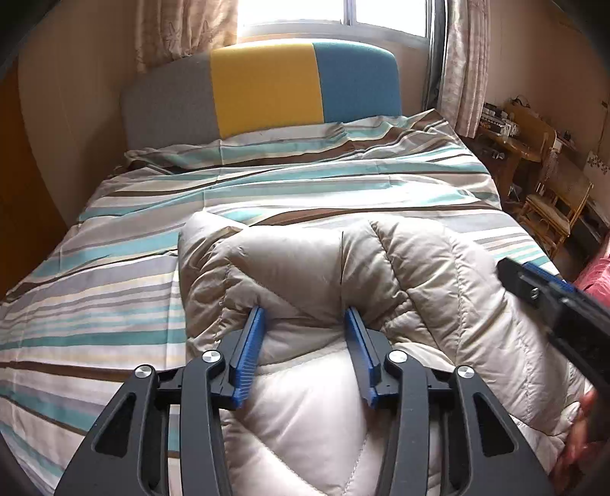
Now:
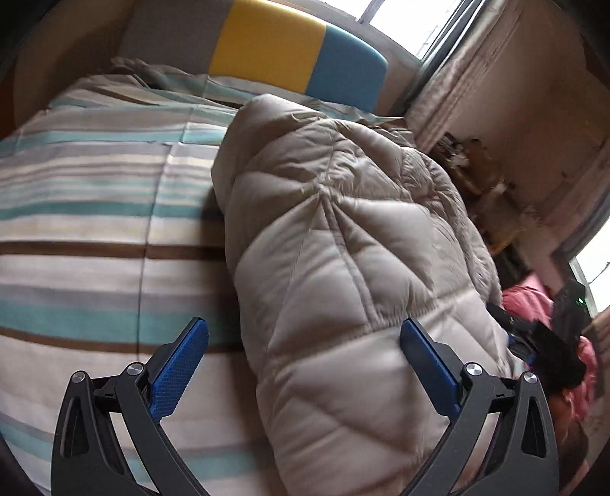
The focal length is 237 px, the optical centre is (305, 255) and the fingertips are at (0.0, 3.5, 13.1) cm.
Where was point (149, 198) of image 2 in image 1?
[164, 325]
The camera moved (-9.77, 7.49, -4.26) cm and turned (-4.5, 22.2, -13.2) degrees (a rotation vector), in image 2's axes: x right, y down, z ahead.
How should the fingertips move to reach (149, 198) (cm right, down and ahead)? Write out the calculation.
Match in image 1: (164, 325)
Lens distortion: too large to triangulate
Estimated depth ≈ 19.7 cm
Right of the camera ≈ -15.9 cm
Down from the camera ≈ -5.8 cm
From the fingertips = (right, down, depth) - fingertips = (-15.9, -5.8, 19.7) - (0.0, 3.5, 13.1) = (-15.9, -9.3, 6.6) cm
Would closing now pinch that exact spot? no
